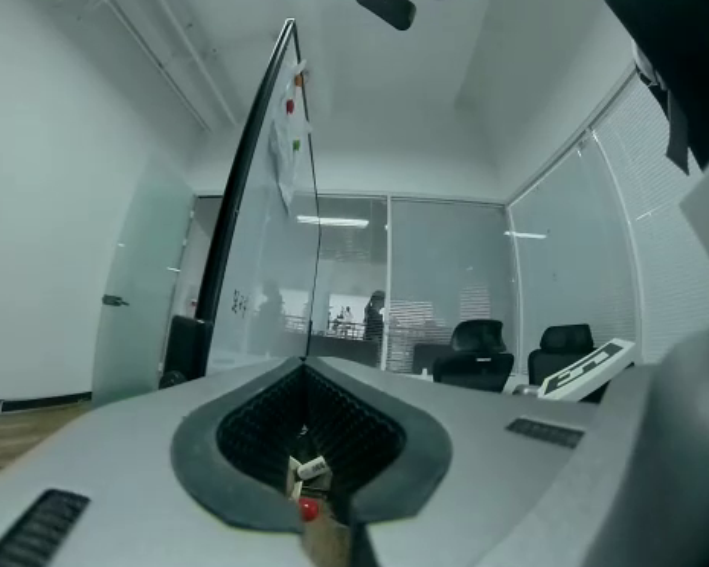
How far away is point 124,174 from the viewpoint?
4.001ft

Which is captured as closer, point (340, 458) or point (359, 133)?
point (340, 458)

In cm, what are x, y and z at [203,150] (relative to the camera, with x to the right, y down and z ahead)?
(-186.7, -166.5, 217.2)

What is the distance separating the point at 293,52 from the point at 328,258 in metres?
1.81

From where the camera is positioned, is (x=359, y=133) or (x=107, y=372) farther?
(x=359, y=133)

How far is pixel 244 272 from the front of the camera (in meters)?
0.25

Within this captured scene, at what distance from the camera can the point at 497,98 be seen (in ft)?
6.36

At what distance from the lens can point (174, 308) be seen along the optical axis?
2.04 m

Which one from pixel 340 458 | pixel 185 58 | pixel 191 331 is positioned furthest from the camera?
pixel 185 58

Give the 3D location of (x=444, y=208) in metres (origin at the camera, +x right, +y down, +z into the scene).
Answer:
(0.901, -0.711, 2.164)

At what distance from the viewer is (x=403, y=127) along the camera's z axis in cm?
223.8

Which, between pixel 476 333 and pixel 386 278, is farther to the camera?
pixel 386 278

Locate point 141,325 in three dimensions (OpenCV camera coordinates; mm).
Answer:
(-1968, 487, 1617)

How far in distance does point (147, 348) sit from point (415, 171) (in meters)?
3.24

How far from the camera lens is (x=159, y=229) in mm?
1740

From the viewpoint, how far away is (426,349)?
6.591 feet

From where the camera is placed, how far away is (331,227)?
83.40 inches

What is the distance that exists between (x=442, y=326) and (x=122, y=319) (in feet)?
9.28

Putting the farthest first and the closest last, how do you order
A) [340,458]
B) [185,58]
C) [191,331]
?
1. [185,58]
2. [191,331]
3. [340,458]

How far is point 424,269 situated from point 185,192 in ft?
8.81

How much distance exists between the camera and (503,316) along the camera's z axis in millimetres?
2063

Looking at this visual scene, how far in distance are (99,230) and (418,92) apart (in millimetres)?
3461

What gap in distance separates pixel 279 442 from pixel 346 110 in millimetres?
3002
